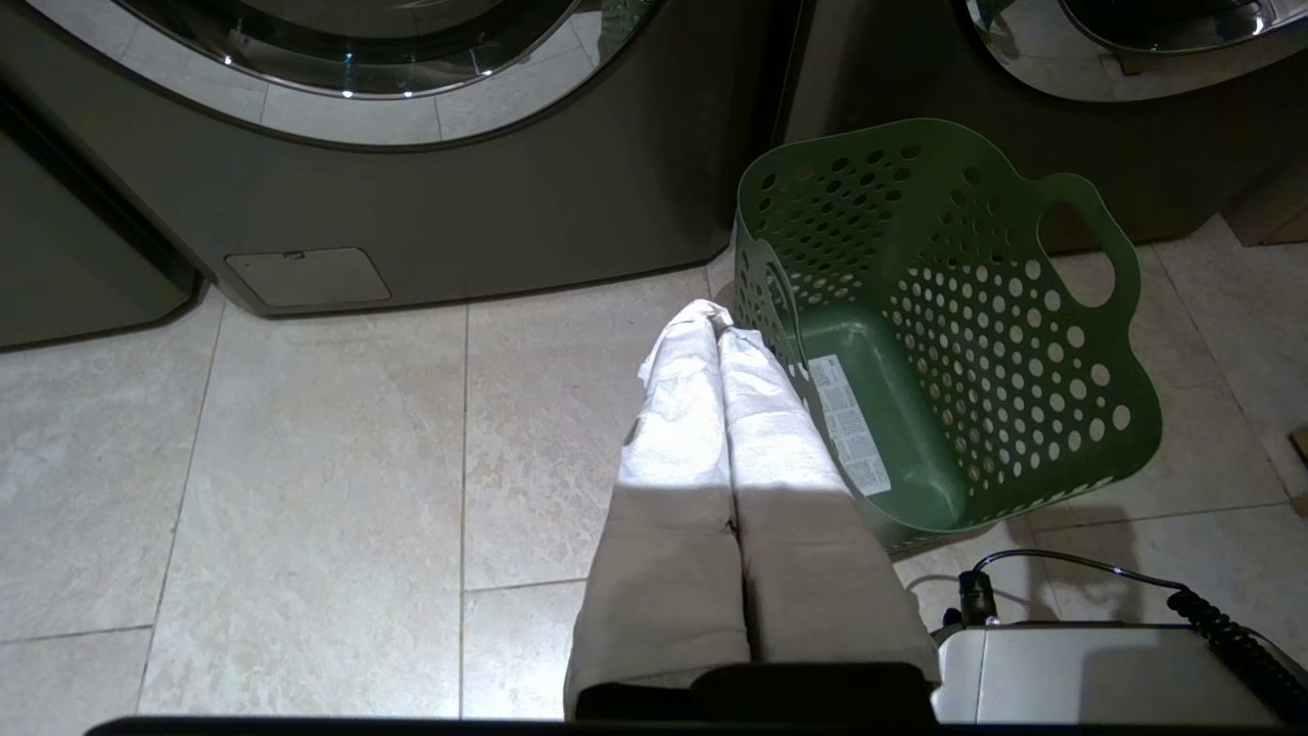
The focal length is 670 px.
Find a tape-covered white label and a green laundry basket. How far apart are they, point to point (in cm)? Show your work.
Tape-covered white label: pixel (846, 425), depth ≈ 84.3 cm
Green laundry basket: pixel (911, 308), depth ≈ 82.1 cm
Offset in the image plane ≈ 16.4 cm
Depth offset = 84.3 - 82.1 = 2.2 cm
Straight-line distance = √(offset in the image plane² + depth offset²) = √(16.4² + 2.2²) = 16.5 cm
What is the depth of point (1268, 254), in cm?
97.0
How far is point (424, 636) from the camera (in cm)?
72.5
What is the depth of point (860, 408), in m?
0.854
